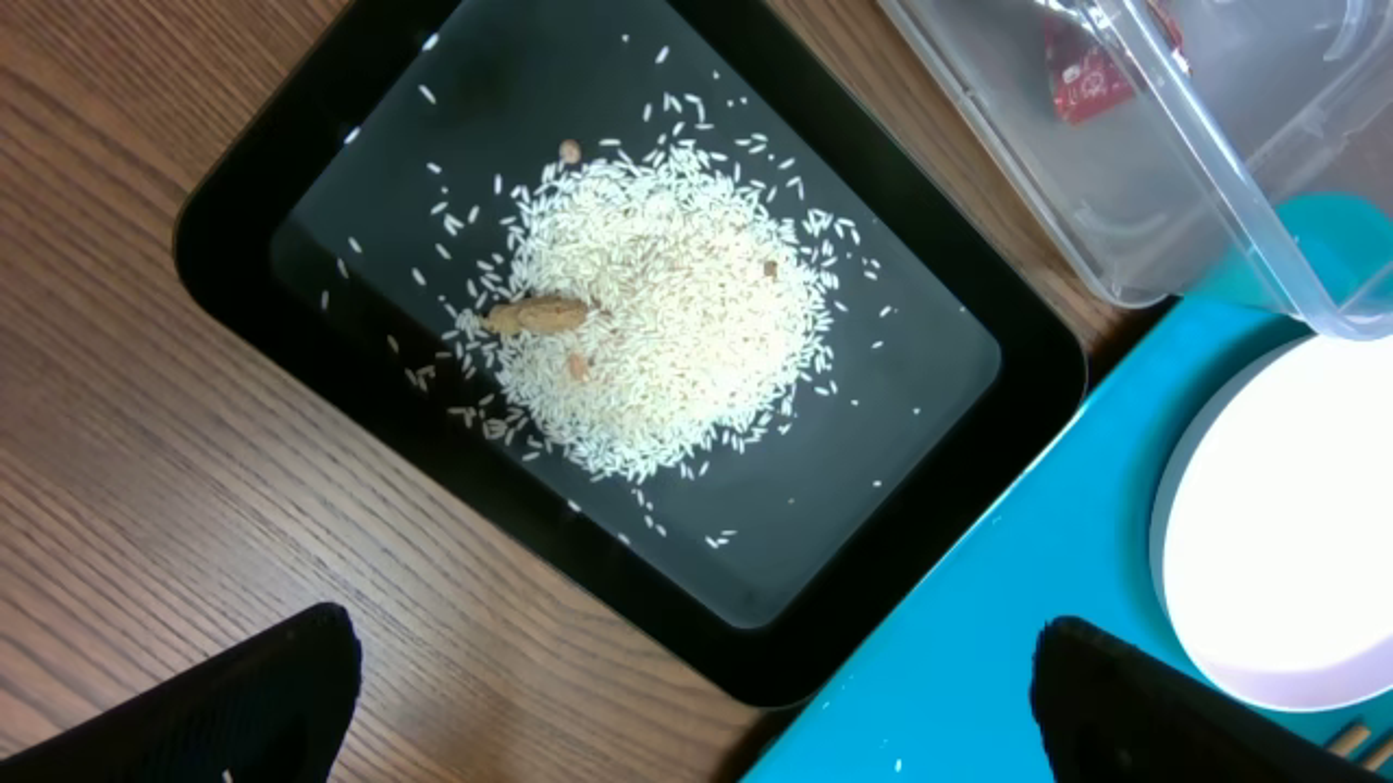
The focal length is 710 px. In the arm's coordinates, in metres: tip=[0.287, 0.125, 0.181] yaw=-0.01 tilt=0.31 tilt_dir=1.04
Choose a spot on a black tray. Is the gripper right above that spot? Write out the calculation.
Black tray: pixel (893, 468)
Spot straight below the gripper: (622, 392)
Gap right in the image: about 0.114 m
Gap up in the image: about -0.036 m
Image right, in the arm's axes = (cos(yaw), sin(yaw)) = (cos(-0.01), sin(-0.01)) = (1.000, -0.010)
Image up, in the arm's axes = (-sin(yaw), cos(yaw)) = (0.010, 1.000)
Move = gap right * image right + gap up * image up = 0.114 * (1.000, -0.010) + (-0.036) * (0.010, 1.000) = (0.114, -0.037) m
Goal = tip + move = (0.287, 0.125) + (0.114, -0.037) = (0.401, 0.088) m
Length of the move = sqrt(0.114^2 + (-0.037)^2) = 0.120 m
Lined up (within 0.02 m)? 0.120 >= 0.02, so no
